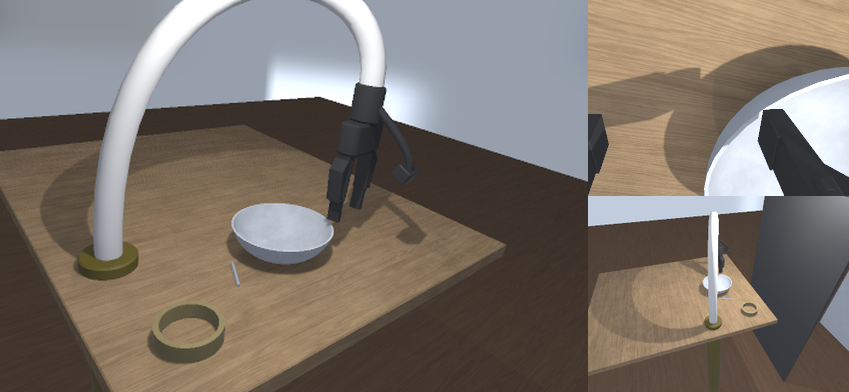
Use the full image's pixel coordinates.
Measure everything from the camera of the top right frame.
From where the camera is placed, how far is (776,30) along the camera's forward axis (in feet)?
0.576

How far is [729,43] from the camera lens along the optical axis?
172mm

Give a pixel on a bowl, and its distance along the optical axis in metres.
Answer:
(844,134), 0.248 metres

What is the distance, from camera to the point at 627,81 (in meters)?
0.169

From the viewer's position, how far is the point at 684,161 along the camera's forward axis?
23.4 cm

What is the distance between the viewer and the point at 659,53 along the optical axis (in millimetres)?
163

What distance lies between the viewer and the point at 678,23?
0.505 feet

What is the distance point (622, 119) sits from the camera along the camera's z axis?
0.188m
